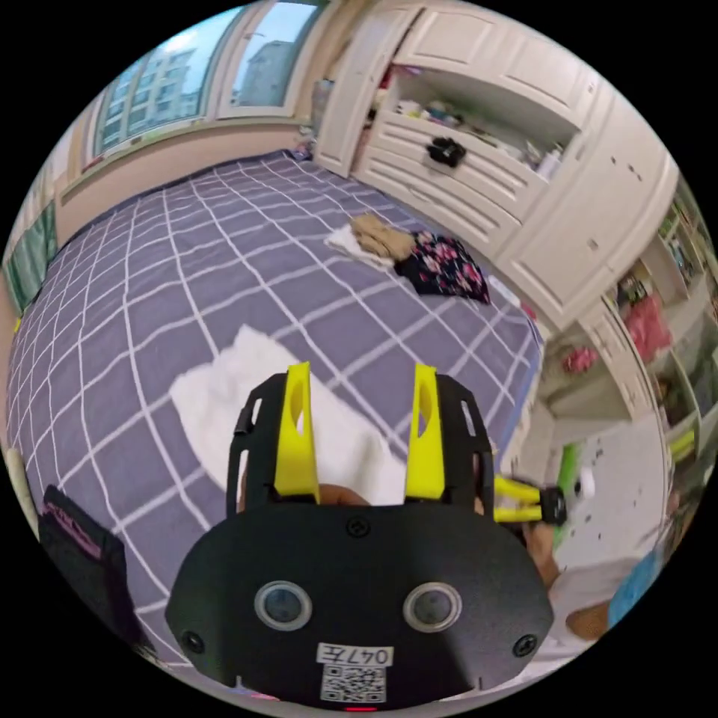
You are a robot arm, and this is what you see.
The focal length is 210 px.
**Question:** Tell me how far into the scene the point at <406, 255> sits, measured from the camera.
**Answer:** 65.1 cm.

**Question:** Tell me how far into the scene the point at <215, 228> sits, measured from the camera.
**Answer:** 54.0 cm.

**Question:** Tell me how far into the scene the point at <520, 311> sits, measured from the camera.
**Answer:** 74.1 cm.

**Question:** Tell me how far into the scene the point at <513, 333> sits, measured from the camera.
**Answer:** 66.7 cm.

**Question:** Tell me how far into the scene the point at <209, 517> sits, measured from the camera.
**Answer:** 21.4 cm.

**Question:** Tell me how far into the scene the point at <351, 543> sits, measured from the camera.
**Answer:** 4.2 cm.

